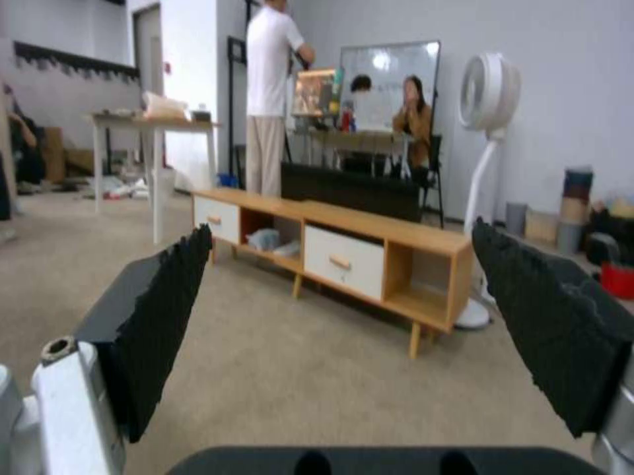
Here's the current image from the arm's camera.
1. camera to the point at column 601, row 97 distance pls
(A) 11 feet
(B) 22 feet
A
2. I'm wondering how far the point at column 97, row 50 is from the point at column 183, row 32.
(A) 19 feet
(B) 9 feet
B
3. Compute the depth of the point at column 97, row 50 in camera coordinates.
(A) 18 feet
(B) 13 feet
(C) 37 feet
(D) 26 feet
A
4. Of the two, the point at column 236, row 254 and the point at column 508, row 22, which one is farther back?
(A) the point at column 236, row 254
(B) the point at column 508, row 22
B
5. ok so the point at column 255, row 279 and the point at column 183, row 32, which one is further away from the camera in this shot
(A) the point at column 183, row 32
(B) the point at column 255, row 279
A
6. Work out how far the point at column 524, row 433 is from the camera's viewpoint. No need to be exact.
3 feet
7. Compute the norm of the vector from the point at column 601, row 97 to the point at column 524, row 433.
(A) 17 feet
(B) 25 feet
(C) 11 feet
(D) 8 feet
C
